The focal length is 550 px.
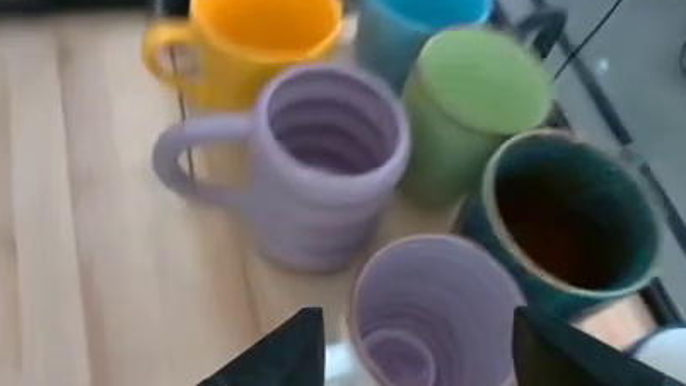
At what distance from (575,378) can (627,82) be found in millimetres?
2244

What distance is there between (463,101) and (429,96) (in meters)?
0.021

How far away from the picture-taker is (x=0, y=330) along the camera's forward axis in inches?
17.50

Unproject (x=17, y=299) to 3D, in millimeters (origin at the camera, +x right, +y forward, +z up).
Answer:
(-267, 460, -88)

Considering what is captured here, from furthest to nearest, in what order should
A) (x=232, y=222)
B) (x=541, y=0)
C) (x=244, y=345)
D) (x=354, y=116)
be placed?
(x=541, y=0)
(x=232, y=222)
(x=244, y=345)
(x=354, y=116)

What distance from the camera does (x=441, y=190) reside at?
0.364 m

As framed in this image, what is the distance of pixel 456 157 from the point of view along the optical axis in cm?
32.8

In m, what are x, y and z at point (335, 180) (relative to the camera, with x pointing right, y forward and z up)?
(-0.003, 0.270, 0.006)

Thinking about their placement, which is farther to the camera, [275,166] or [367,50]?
[367,50]

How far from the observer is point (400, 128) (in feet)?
0.966

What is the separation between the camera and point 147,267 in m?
0.492

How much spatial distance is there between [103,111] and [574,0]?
2188 millimetres

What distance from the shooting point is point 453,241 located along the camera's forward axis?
0.870ft

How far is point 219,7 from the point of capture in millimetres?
348

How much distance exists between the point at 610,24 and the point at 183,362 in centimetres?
227.6

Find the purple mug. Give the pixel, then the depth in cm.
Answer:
(432, 323), 29.0 cm

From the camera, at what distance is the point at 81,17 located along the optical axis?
63.3 cm

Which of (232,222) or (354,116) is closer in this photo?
(354,116)
